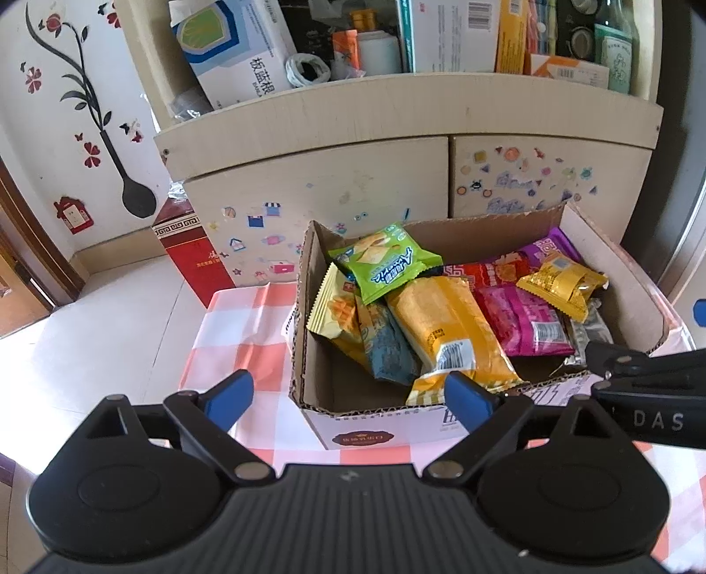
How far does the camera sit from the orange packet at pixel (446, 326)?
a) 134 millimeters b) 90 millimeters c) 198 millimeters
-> c) 198 millimeters
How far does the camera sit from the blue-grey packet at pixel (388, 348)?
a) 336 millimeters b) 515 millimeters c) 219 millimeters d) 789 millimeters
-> c) 219 millimeters
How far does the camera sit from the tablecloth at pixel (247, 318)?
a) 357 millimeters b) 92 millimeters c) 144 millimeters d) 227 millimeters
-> a) 357 millimeters
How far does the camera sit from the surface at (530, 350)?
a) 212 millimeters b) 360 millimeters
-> a) 212 millimeters
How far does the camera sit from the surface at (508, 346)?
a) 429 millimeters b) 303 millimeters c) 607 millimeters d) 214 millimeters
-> d) 214 millimeters
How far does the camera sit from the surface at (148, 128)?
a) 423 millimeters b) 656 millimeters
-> b) 656 millimeters
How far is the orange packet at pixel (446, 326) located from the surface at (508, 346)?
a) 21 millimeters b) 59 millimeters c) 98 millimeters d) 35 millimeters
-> b) 59 millimeters
